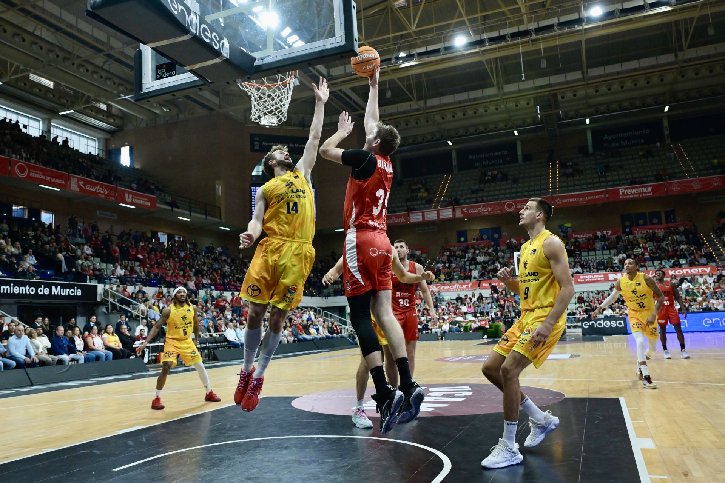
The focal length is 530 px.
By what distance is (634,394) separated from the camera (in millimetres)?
6867

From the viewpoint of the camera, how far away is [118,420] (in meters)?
6.48

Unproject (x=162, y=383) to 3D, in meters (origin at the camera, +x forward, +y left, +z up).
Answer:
(7.47, 2.82, -2.00)

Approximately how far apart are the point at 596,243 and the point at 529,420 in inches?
1154

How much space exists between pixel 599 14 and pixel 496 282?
14086mm

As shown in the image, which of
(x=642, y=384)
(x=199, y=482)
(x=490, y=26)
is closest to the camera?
(x=199, y=482)

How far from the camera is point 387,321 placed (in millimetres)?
3982

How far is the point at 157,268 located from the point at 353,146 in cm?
1440

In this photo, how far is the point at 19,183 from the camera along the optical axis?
22594 mm

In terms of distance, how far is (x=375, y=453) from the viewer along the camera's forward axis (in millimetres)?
4230

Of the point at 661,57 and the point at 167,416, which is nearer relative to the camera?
the point at 167,416

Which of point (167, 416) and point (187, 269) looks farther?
point (187, 269)

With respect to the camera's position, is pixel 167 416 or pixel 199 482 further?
pixel 167 416

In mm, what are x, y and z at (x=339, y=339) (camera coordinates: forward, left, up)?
(23375, 1023, -4335)

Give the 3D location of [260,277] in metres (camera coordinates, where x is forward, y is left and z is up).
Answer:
(4.48, 0.86, -0.30)

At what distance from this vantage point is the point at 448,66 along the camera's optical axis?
25.0 m

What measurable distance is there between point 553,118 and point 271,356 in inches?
1254

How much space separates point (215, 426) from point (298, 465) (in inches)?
82.4

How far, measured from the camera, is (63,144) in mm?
25625

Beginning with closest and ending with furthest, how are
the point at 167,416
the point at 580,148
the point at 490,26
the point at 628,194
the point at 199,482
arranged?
the point at 199,482, the point at 167,416, the point at 490,26, the point at 628,194, the point at 580,148

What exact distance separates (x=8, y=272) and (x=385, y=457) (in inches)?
642

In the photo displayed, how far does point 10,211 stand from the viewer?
76.5 ft

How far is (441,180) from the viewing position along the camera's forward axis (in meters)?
36.7
